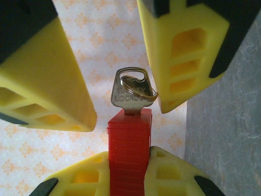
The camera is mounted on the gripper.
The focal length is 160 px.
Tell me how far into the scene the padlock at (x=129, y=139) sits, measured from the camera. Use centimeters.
I'd estimate 7.5 cm.

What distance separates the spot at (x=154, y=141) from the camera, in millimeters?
579 mm, roughly.

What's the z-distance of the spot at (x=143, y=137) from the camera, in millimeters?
Close to 74 mm.

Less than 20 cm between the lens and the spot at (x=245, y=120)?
No

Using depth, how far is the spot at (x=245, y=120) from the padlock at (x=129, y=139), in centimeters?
Straight line: 27.0 cm.

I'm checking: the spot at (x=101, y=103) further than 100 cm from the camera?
No

